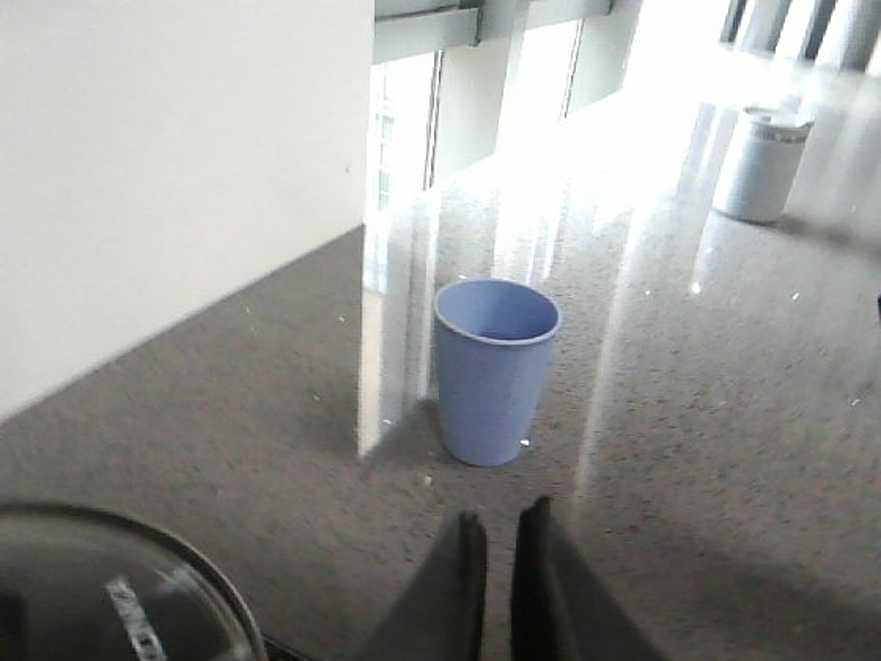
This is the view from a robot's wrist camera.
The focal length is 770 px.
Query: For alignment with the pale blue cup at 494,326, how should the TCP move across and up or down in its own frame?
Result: It's 0.1 cm to the left and 9.8 cm down in the gripper's frame.
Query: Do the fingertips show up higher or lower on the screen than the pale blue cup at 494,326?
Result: In the image, the fingertips appear lower than the pale blue cup at 494,326.
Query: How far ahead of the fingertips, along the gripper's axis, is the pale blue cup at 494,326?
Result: 39.6 cm along the approach axis.
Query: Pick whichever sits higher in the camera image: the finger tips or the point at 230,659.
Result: The finger tips are higher in the camera image.
